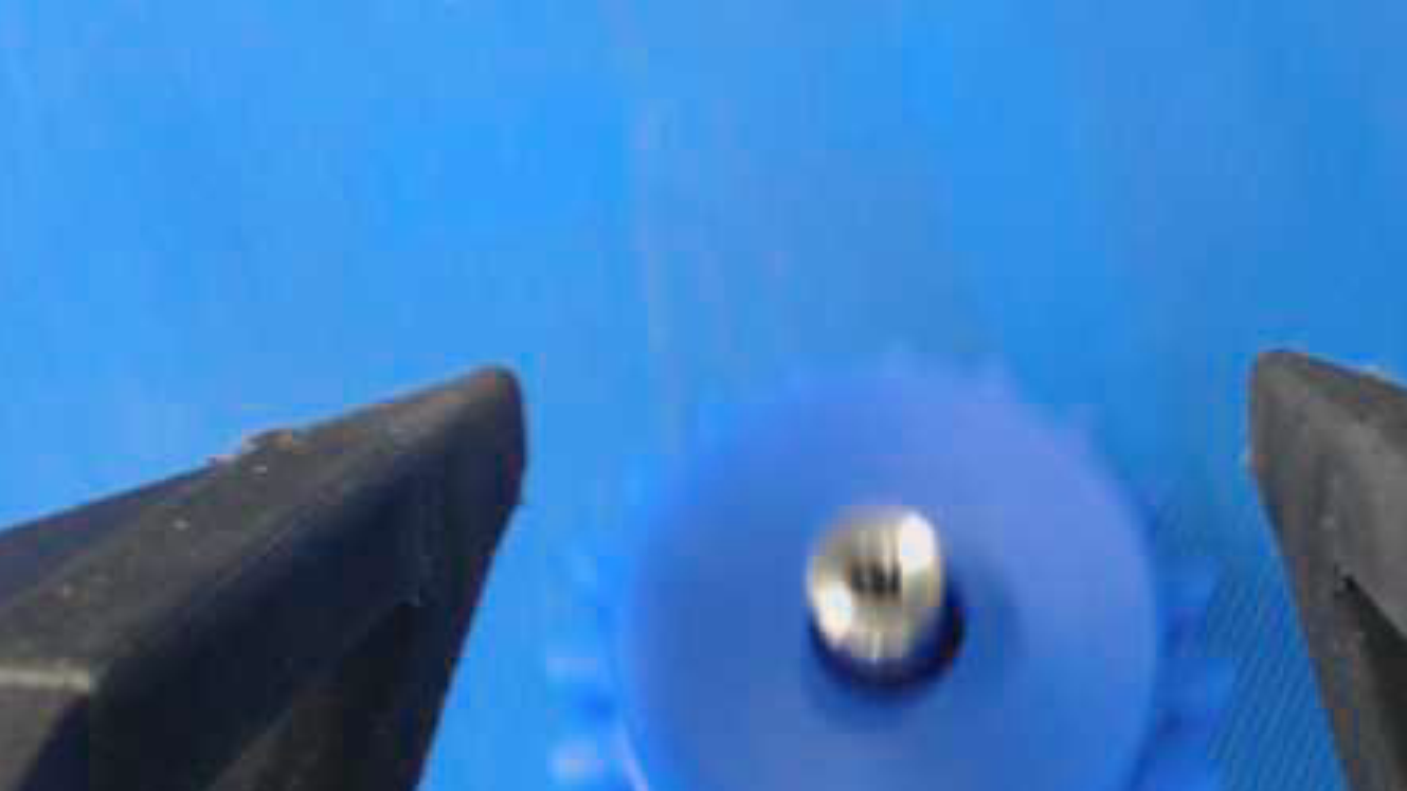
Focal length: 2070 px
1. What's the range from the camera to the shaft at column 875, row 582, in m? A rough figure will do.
About 0.18 m.
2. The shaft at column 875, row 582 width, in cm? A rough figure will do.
Roughly 1 cm.
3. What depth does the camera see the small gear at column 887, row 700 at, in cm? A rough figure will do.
Its depth is about 18 cm.
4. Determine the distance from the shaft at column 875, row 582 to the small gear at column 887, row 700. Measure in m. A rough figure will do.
Estimated: 0.01 m.
